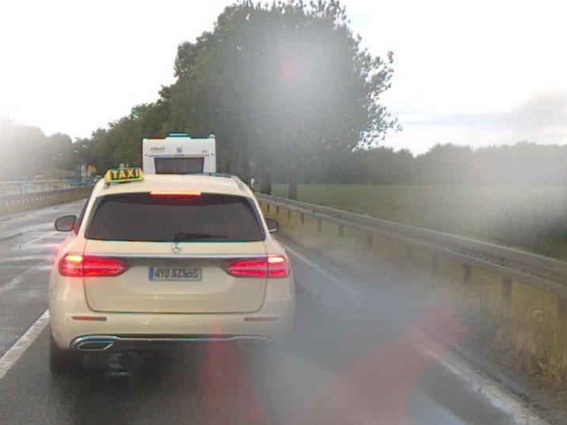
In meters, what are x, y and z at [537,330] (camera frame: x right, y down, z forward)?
(2.15, 0.95, 10.91)

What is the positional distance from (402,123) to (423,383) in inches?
2417

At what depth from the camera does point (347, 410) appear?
8393 millimetres

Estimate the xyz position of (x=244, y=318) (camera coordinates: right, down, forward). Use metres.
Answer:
(-0.26, 0.68, 8.65)

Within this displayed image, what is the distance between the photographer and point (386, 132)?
233ft

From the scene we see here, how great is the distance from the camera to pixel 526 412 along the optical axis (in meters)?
8.27

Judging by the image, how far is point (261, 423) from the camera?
7.95 m

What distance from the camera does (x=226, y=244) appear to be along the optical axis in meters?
8.73

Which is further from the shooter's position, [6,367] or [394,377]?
[6,367]

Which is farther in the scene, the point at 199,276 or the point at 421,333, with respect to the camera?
the point at 421,333

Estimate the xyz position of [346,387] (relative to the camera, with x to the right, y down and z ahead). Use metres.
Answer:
(0.44, 1.18, 9.06)

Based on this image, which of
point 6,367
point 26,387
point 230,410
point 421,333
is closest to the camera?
point 230,410

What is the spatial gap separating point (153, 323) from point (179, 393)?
0.50 meters

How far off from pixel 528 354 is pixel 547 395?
1325 mm

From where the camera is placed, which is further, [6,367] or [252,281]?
[6,367]

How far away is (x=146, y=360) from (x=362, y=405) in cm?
148

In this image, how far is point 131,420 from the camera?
817 centimetres

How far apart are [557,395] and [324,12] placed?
6496 cm

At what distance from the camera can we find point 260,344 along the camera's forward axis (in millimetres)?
8697

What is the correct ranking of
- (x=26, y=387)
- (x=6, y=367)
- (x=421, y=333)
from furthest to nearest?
(x=421, y=333)
(x=6, y=367)
(x=26, y=387)

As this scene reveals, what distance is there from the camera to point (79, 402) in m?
8.49

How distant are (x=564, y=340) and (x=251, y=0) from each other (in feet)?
203

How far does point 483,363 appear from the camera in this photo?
10.4 m
